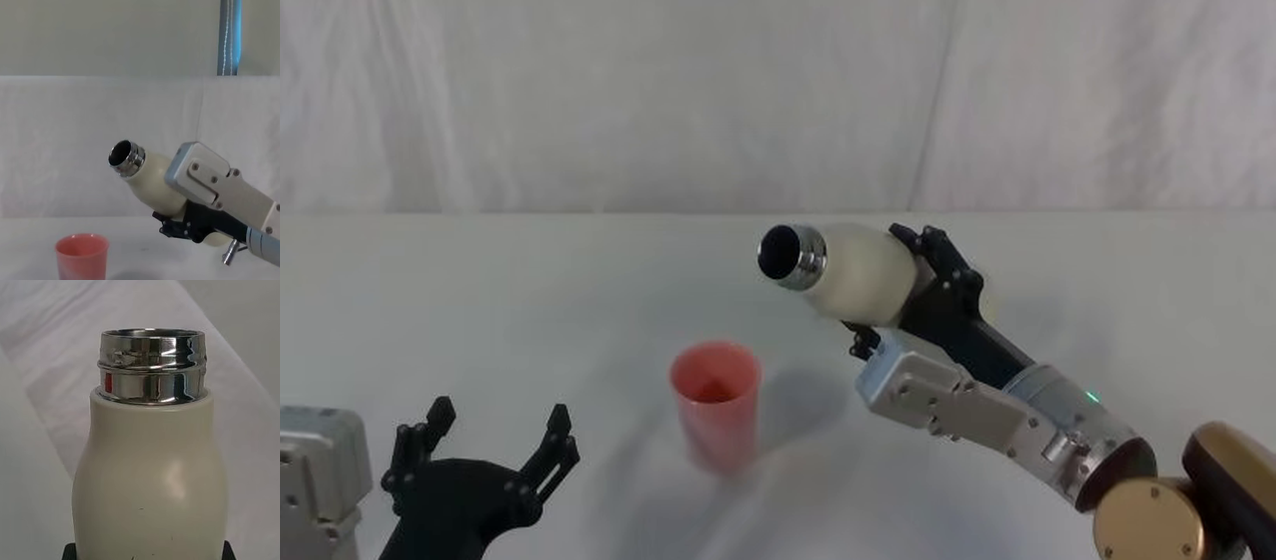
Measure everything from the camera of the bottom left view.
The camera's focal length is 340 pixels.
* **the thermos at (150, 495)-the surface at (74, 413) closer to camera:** thermos at (150, 495)
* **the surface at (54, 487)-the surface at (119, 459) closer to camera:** surface at (119, 459)
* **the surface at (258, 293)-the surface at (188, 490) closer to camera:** surface at (188, 490)
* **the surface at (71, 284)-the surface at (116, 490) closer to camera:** surface at (116, 490)
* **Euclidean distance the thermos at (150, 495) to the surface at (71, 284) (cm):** 61.5
